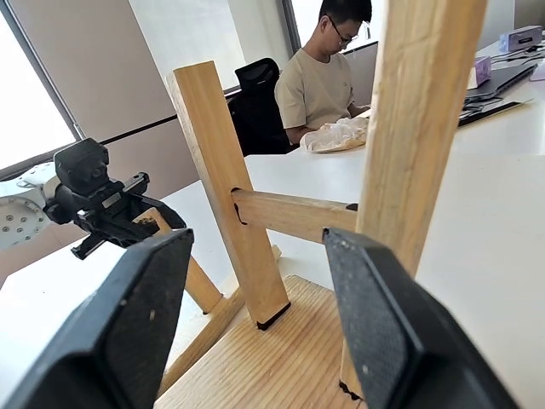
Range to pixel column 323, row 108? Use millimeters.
1192
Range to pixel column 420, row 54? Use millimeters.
72
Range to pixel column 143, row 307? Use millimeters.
67
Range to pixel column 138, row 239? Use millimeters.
246
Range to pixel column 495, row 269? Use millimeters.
223
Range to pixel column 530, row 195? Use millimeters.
288
